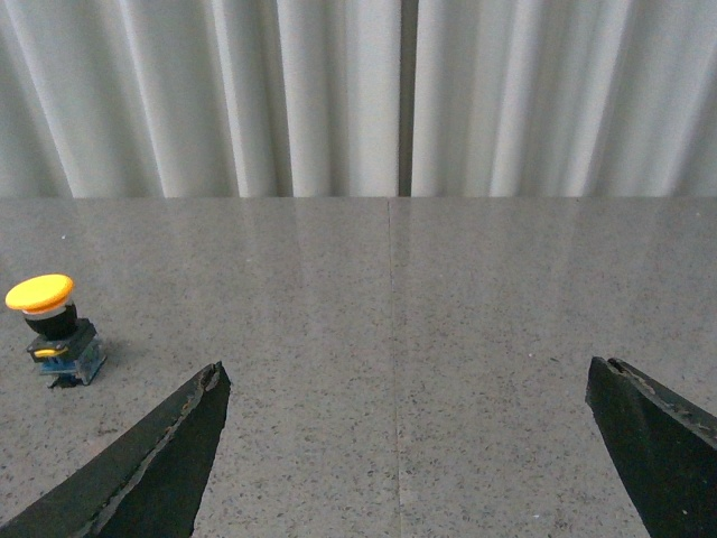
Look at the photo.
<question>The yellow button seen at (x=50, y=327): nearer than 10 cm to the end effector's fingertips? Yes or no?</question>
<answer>No.</answer>
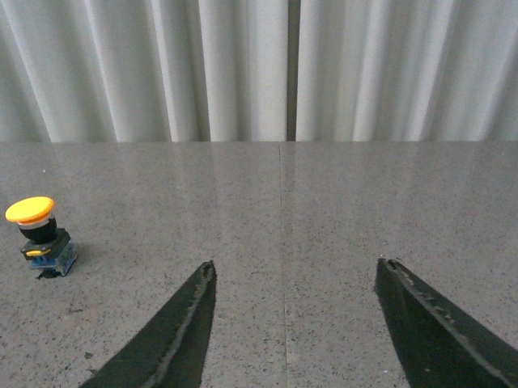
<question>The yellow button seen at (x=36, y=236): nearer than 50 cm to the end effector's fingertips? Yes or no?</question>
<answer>Yes.</answer>
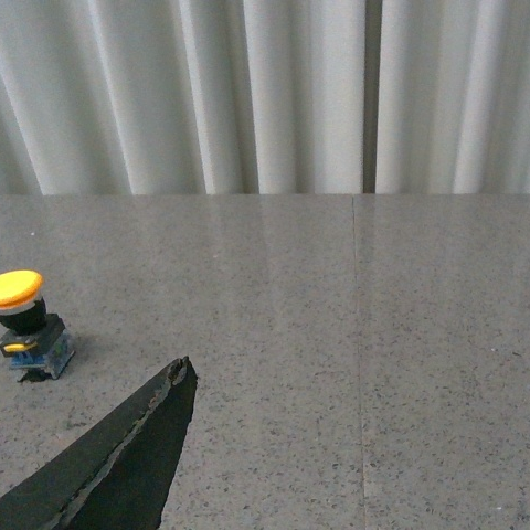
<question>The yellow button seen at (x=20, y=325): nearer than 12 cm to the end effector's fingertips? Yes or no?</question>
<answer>No.</answer>
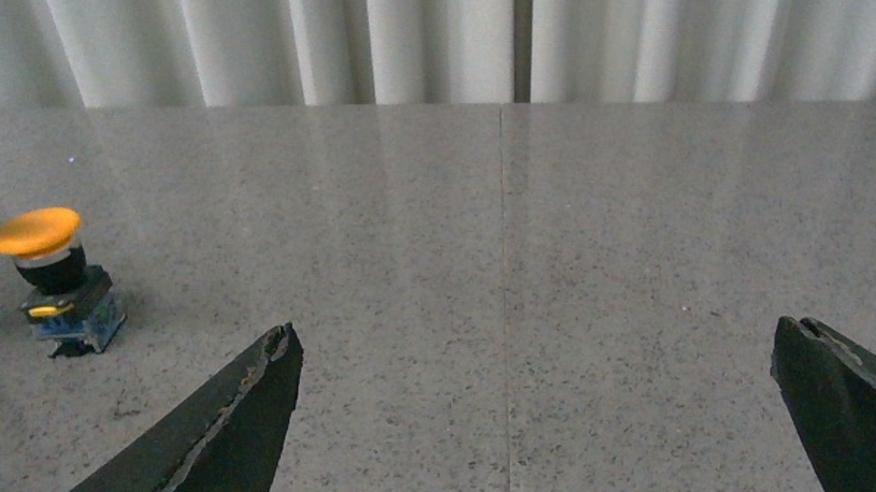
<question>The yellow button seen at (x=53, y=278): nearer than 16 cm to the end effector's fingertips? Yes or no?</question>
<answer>No.</answer>
